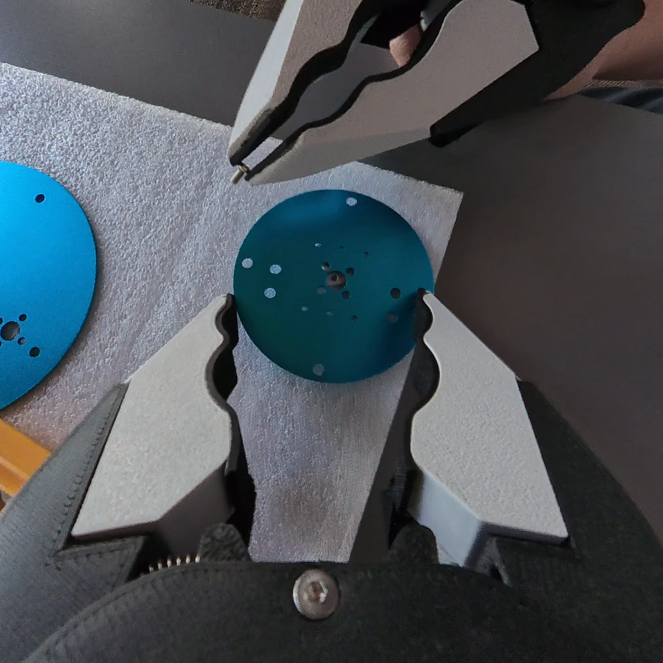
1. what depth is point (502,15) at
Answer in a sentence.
Point (502,15) sits 11.6cm from the camera.
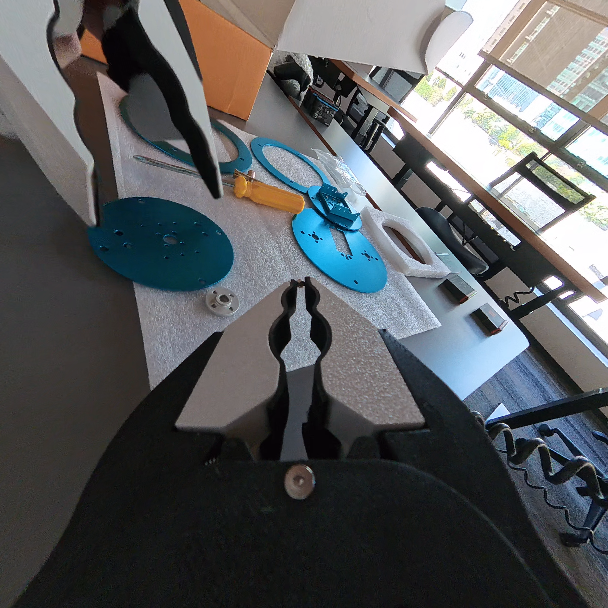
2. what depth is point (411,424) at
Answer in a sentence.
Point (411,424) sits 6.4cm from the camera.
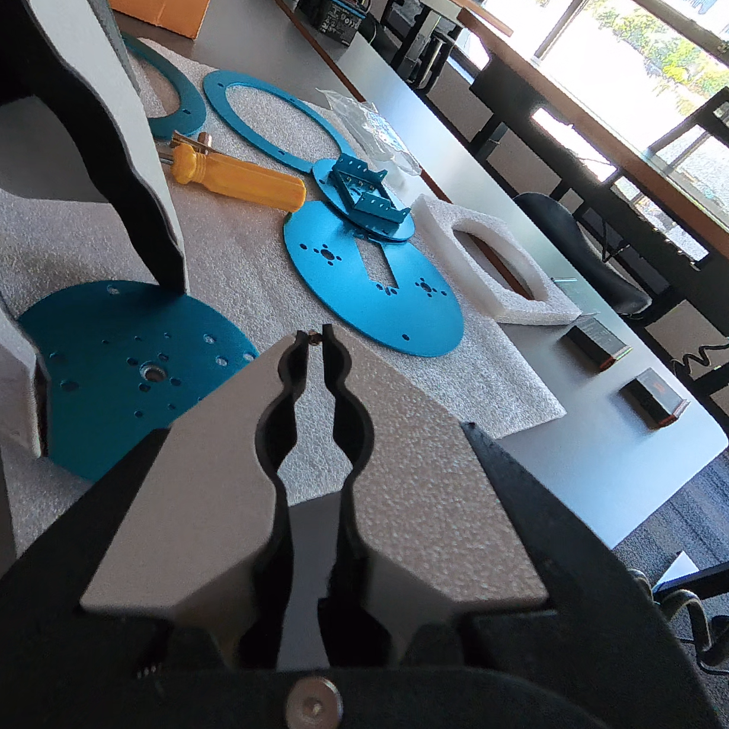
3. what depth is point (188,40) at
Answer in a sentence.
Point (188,40) sits 35.1cm from the camera.
